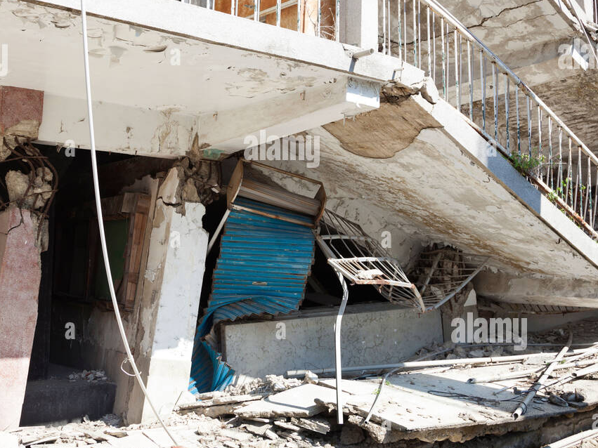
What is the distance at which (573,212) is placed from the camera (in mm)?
8081

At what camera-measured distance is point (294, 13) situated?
584 centimetres

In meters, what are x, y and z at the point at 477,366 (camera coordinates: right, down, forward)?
(2.36, 1.87, 8.93)

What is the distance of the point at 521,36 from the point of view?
9.08 m

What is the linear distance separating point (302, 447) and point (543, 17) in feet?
20.5

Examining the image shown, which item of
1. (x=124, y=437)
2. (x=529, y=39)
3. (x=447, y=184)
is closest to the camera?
(x=124, y=437)

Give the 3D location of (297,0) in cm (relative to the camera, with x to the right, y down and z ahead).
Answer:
(-1, -199, 575)

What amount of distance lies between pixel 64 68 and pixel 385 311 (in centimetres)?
601

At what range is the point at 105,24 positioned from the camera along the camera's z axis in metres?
4.55

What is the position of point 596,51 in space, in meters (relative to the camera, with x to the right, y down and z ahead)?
(4.03, -2.34, 8.91)

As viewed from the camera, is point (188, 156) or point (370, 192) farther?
point (370, 192)

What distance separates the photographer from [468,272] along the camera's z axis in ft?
32.4

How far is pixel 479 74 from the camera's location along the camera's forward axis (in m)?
9.60

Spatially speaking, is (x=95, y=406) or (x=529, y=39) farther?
(x=529, y=39)

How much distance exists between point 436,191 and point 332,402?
2.92 meters

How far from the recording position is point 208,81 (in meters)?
5.88

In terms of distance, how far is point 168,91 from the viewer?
626cm

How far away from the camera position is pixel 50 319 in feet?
27.0

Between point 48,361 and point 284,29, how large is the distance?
5479 millimetres

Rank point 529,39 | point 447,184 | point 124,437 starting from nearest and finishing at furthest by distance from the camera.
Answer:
point 124,437 < point 447,184 < point 529,39

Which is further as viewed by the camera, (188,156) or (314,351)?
(314,351)

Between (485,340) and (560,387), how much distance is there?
2.88 meters

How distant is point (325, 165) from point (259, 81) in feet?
8.68
